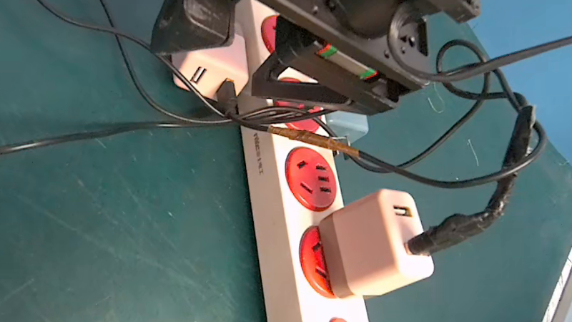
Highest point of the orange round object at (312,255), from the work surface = 0.031 metres.
